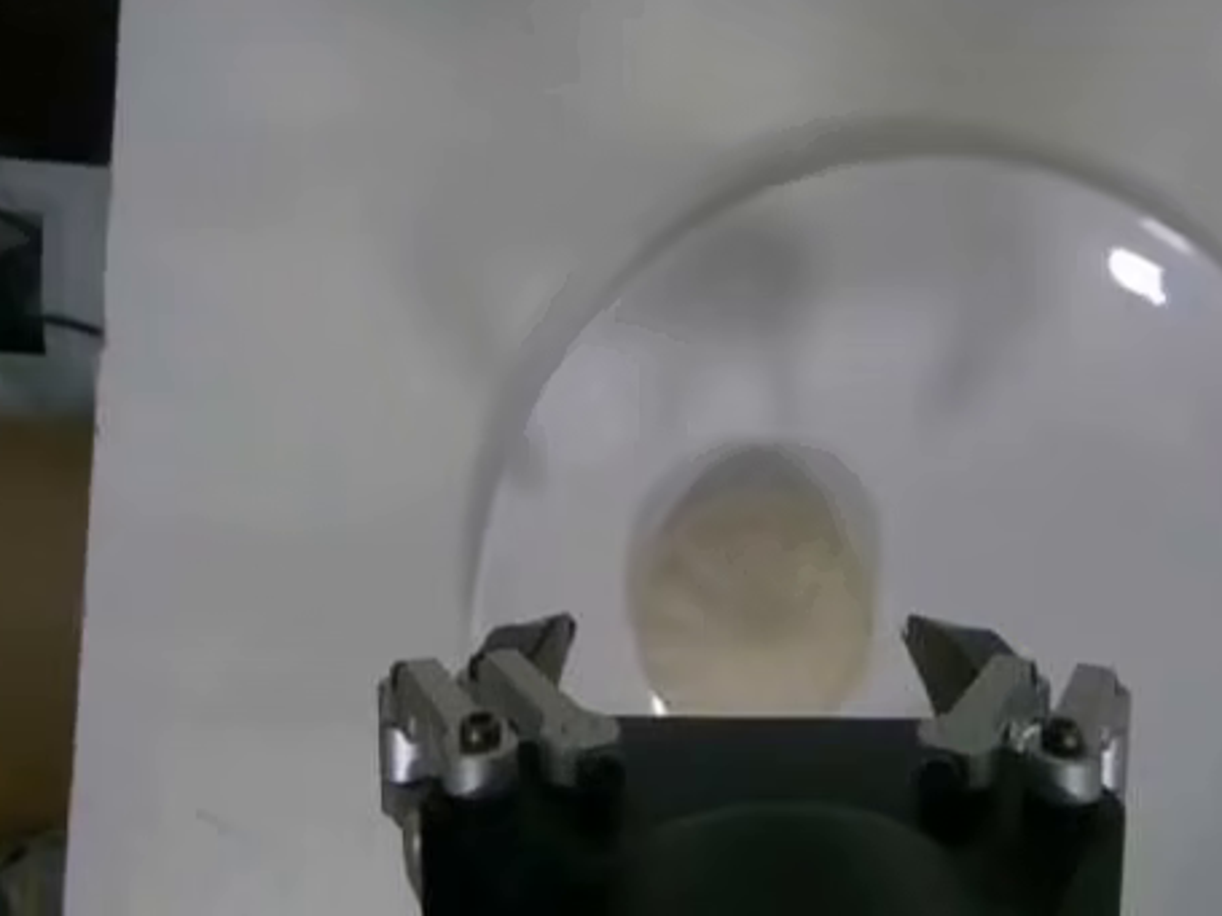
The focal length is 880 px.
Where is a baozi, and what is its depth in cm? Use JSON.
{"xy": [753, 581], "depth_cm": 30.6}
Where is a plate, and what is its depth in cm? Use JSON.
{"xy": [1094, 385], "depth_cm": 32.0}
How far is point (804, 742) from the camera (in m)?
0.16
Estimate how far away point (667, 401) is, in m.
0.30
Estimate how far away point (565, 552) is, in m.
0.29
